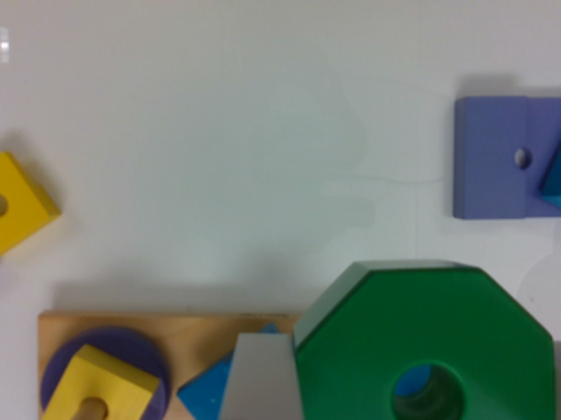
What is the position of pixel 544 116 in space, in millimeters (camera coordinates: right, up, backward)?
(167, 59, -346)

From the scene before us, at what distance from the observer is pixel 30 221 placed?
1.119 feet

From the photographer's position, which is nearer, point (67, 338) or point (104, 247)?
point (67, 338)

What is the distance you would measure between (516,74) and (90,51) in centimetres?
27.7

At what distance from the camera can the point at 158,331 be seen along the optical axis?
340 mm

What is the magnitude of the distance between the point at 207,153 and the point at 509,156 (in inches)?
7.56

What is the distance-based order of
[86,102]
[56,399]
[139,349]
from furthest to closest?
1. [86,102]
2. [139,349]
3. [56,399]

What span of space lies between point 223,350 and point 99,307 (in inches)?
3.55

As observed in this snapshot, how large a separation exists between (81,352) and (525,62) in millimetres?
328

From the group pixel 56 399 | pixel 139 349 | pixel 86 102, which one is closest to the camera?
pixel 56 399

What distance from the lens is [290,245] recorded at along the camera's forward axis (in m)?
0.360

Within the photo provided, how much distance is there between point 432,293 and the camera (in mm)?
111

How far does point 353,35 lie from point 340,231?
0.423ft

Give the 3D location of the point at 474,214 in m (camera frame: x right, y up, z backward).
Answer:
(0.122, -0.003, -0.342)

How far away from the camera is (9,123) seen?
0.353 m

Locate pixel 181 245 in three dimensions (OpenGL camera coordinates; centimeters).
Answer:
(-6.7, -2.5, -35.8)

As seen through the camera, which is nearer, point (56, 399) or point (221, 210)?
point (56, 399)

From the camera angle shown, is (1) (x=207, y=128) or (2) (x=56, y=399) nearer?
(2) (x=56, y=399)

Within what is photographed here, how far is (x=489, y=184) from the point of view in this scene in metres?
0.340

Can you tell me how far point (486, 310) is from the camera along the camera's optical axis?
11.1 centimetres

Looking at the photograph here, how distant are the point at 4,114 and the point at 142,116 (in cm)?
8.9

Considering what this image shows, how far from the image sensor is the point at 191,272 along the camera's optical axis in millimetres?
360

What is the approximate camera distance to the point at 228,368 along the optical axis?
0.307 meters
